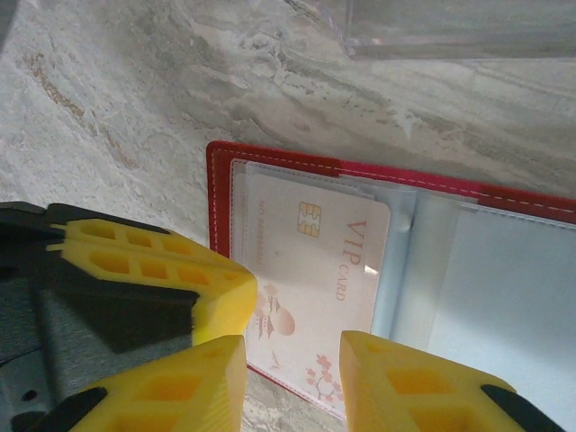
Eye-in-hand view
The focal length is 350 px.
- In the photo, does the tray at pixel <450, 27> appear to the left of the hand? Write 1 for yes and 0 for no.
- 0
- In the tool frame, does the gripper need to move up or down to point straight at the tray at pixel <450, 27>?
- Up
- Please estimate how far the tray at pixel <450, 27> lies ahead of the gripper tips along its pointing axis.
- Approx. 3.6cm
